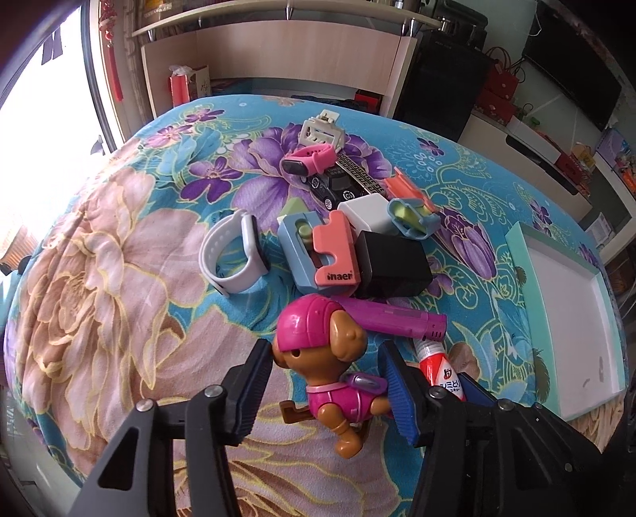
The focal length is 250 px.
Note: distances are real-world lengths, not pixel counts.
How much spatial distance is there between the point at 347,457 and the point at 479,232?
26.6 centimetres

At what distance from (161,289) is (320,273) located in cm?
12.0

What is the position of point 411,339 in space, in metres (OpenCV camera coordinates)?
(0.064, 0.042, 0.164)

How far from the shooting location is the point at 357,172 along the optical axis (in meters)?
0.24

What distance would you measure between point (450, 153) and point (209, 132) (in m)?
0.37

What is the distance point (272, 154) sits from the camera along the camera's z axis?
0.26 meters

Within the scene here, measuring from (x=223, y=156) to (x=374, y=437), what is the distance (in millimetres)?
307

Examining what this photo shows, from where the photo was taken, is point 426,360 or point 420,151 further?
point 420,151

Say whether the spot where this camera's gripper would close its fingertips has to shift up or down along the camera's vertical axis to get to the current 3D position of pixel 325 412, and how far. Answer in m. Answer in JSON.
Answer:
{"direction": "down", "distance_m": 0.023}

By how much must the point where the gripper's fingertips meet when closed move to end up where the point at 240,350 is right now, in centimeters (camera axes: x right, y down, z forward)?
(-5.2, 1.0, 1.5)

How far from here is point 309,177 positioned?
0.739ft

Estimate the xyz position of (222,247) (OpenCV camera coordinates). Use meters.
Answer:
(-0.078, -0.026, 0.178)

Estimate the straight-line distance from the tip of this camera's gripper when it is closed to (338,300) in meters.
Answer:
0.04

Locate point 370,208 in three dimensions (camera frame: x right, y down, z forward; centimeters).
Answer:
(4.0, -6.0, 19.5)

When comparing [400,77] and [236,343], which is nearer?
[236,343]

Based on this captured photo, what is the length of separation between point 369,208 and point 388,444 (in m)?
0.18

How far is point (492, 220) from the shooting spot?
0.26 metres

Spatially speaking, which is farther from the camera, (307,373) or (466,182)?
(466,182)

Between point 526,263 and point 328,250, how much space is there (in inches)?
8.65

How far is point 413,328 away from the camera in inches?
5.70

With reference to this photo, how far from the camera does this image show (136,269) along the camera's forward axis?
0.519 ft

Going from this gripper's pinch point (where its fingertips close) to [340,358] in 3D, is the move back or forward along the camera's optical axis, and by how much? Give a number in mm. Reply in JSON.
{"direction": "back", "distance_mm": 33}

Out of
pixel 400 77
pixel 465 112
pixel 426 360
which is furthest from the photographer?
pixel 465 112

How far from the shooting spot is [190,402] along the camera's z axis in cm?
6.8

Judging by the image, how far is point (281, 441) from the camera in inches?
4.78

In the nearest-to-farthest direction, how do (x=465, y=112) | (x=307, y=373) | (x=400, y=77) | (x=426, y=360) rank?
(x=307, y=373) → (x=426, y=360) → (x=400, y=77) → (x=465, y=112)

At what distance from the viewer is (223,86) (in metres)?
1.02
